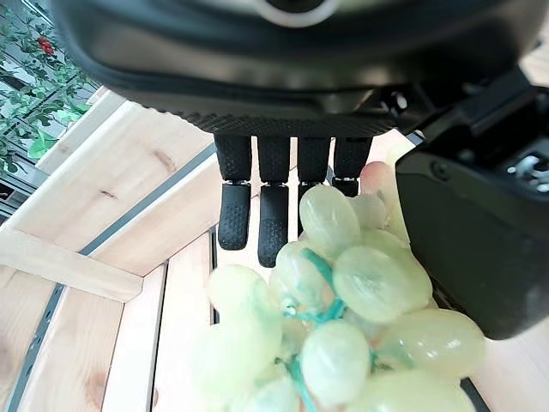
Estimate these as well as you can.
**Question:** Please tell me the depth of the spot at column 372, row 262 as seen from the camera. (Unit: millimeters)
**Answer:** 74 mm

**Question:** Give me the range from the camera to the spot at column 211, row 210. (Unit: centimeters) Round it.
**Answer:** 28 cm

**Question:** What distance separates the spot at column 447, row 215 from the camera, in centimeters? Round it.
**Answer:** 6 cm

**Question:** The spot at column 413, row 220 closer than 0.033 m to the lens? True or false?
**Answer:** false

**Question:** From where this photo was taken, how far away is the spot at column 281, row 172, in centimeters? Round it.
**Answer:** 13 cm

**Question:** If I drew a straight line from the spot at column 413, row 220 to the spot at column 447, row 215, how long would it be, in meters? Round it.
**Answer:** 0.01 m

